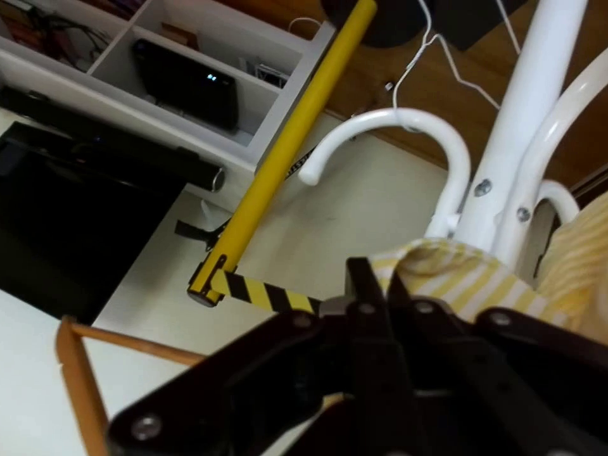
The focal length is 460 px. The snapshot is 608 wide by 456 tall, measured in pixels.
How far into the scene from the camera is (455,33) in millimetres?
1374

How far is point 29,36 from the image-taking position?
65.91 inches

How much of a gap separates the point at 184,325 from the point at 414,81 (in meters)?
1.11

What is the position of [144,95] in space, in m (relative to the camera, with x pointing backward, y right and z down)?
(-1.636, -0.567, -0.470)

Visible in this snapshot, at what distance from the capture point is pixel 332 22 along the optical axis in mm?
1459

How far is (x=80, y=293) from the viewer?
4.584 feet

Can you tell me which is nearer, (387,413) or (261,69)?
(387,413)

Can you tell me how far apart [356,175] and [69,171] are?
102.4 centimetres

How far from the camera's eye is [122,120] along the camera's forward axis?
137.9 centimetres

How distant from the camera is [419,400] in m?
0.10

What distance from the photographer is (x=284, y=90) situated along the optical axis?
4.669ft

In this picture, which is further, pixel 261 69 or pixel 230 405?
pixel 261 69

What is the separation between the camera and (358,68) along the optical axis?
1619mm

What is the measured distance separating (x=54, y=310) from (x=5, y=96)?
71.4 cm

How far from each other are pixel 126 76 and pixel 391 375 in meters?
1.65

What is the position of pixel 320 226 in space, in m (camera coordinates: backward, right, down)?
(-1.683, 0.057, -0.006)

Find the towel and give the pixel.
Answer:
[475,279]

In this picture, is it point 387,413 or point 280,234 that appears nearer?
point 387,413
